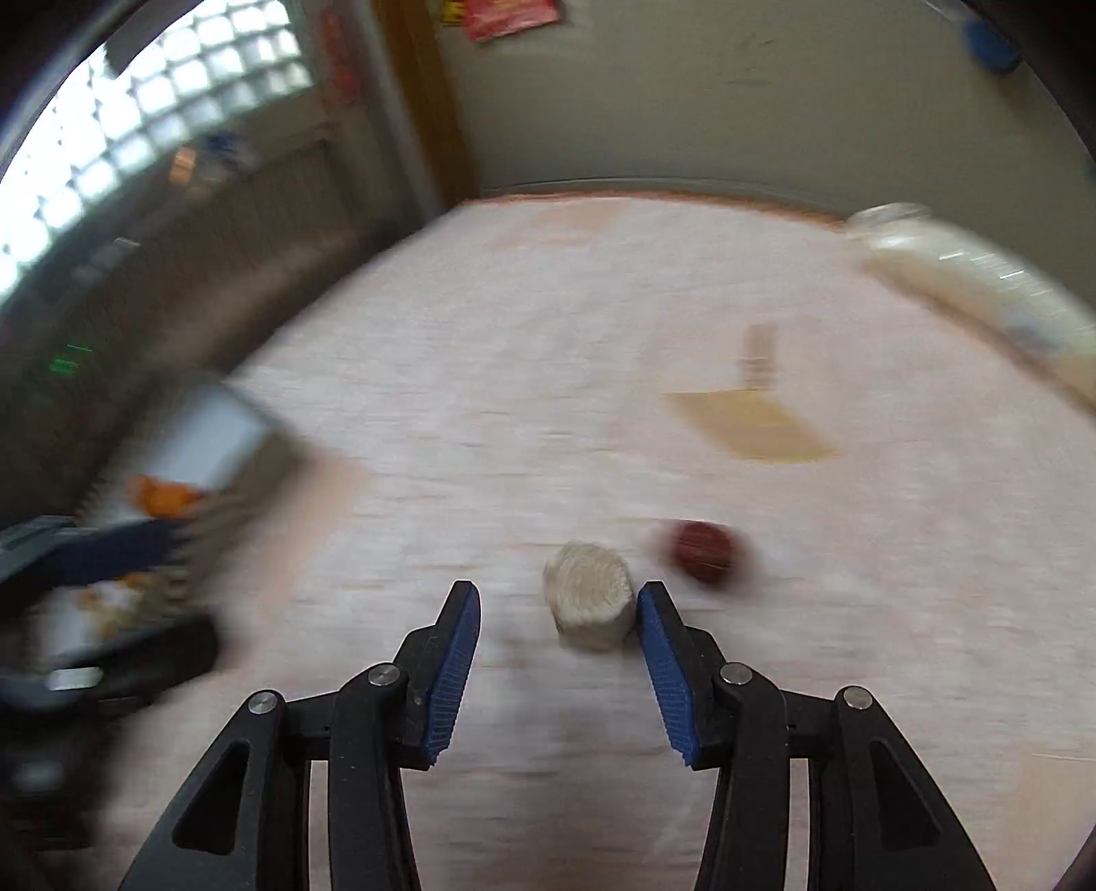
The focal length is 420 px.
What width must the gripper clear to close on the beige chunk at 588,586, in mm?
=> 26 mm
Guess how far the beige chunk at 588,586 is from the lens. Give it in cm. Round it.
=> 12 cm
